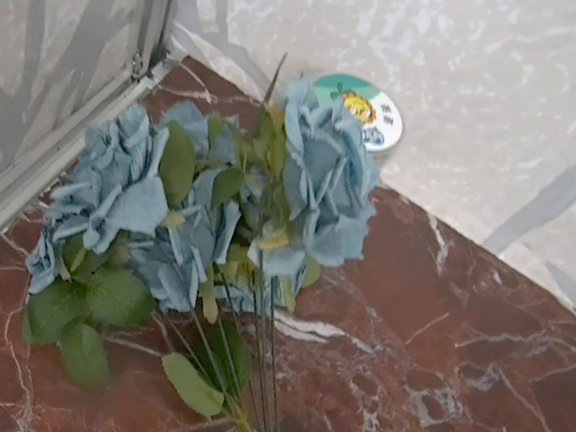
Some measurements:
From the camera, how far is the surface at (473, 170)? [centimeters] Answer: Maybe 54.6 centimeters.
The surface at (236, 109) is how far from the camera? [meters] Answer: Roughly 0.535 meters from the viewpoint.
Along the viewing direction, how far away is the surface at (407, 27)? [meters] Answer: I'd say 0.499 meters.
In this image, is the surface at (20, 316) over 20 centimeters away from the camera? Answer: yes
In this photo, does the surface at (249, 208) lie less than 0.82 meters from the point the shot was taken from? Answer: yes
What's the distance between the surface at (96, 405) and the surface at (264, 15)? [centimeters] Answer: 37.4 centimeters or so.
